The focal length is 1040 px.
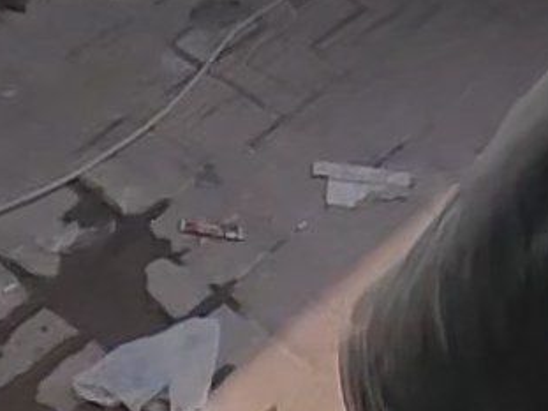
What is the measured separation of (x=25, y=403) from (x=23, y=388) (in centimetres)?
2.5

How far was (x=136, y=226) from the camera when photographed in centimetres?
185.5

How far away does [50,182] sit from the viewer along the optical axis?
190.3 cm

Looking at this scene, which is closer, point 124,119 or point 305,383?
point 305,383

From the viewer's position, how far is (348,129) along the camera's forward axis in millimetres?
2038

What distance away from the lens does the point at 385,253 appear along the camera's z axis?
6.118ft

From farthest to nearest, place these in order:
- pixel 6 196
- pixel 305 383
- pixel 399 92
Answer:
pixel 399 92 → pixel 6 196 → pixel 305 383

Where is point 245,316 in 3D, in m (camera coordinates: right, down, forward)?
(-0.048, 0.189, 1.759)

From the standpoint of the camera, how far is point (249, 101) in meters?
2.057

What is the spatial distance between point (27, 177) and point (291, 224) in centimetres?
50.0

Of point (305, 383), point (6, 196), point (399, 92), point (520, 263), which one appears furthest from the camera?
point (399, 92)

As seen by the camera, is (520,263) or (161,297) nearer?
(520,263)

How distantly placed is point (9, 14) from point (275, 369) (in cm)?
98.8

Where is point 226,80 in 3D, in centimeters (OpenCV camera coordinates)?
(-9.6, -24.7, 208.4)

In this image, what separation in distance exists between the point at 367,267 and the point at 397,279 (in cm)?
147.9

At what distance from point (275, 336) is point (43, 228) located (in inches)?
18.27

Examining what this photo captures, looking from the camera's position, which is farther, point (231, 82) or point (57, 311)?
point (231, 82)

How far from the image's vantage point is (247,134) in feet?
6.557

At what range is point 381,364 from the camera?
0.356 m

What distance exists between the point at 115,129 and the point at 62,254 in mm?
305

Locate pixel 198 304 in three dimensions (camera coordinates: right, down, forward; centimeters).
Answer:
(-12.9, 16.8, 176.2)

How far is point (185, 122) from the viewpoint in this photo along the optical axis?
6.576 feet

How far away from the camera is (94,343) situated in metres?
1.688
